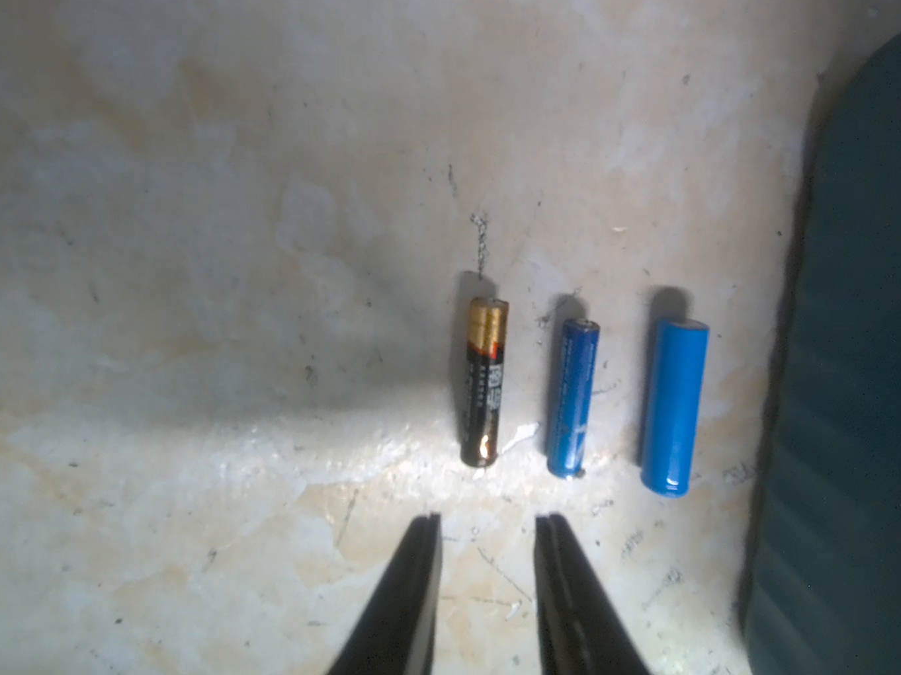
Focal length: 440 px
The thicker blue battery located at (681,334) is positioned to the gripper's right.
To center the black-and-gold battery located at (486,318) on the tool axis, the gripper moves 0.004 m left and 0.029 m up.
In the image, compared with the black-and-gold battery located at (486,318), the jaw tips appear lower.
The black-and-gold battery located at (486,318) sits 0.047 m from the gripper's fingertips.
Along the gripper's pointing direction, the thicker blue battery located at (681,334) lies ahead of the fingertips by 0.042 m.
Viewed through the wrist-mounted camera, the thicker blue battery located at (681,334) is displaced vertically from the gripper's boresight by 0.020 m up.
